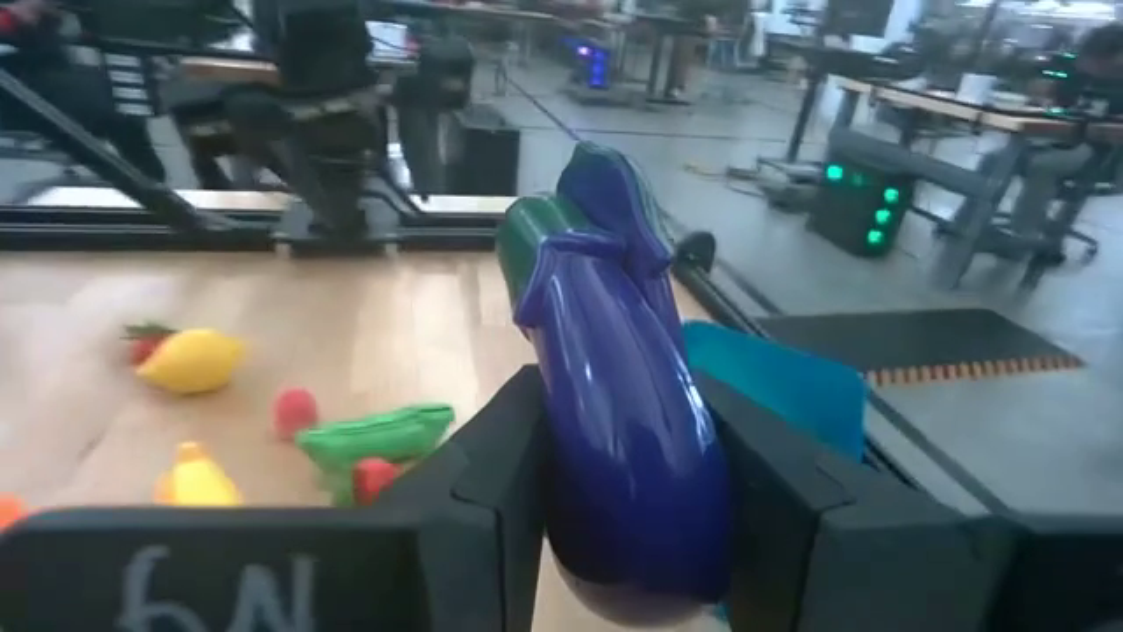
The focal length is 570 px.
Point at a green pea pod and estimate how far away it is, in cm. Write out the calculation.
Position in the image: (395, 438)
Endpoints: (309, 456), (446, 427)
Apparent span = √((446 - 309)² + (456 - 427)²) = 140 px
Physical span ≈ 8.1 cm
Depth = focal length × physical span / apparent span = 570 × 8.1 / 140 = 33.0 cm
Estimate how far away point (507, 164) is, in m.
2.528
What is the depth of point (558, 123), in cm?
461.9
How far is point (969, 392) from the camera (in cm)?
217.3
